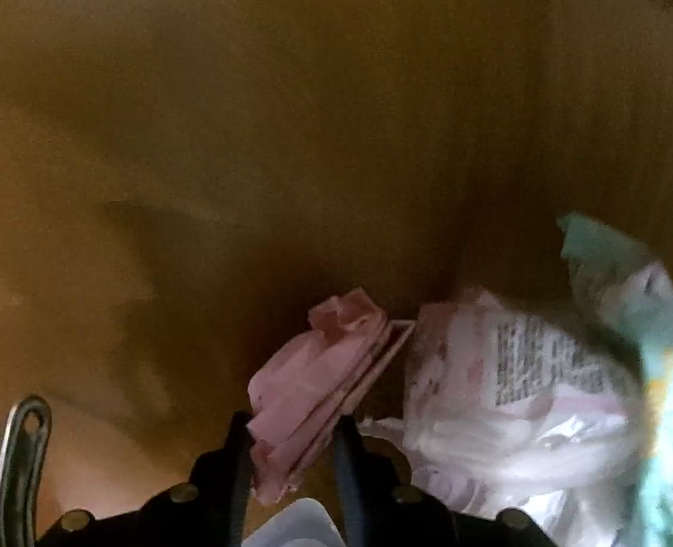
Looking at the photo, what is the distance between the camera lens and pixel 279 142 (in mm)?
97

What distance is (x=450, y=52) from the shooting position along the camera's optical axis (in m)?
0.129

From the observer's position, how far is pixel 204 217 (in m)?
0.093

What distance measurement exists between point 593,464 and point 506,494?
0.036m

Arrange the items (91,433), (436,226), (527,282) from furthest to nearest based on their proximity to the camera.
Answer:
1. (527,282)
2. (436,226)
3. (91,433)

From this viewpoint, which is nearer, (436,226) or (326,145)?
(326,145)

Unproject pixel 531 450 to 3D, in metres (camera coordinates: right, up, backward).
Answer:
(0.072, -0.059, -0.107)

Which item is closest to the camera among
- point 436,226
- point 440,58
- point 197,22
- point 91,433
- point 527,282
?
point 197,22

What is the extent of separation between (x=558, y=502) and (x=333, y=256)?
0.438 feet

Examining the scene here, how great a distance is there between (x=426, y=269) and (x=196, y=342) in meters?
0.128

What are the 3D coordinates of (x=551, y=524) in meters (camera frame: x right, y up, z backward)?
(0.090, -0.092, -0.102)

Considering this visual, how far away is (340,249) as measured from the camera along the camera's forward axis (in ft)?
0.453

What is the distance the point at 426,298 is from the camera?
20.8 cm

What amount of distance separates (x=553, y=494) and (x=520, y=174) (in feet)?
0.680

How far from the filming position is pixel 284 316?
0.435 feet

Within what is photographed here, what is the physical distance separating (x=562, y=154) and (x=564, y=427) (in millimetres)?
221

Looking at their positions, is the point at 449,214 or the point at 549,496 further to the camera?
the point at 449,214

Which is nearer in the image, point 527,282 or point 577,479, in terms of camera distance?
point 577,479

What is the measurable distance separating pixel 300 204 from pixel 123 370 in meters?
0.074

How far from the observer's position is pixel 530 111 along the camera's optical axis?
206 mm

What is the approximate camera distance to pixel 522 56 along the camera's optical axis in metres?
0.170

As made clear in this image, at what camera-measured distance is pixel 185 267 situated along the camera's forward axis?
0.096 m

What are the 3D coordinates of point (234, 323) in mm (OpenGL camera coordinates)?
(-34, -16, -117)
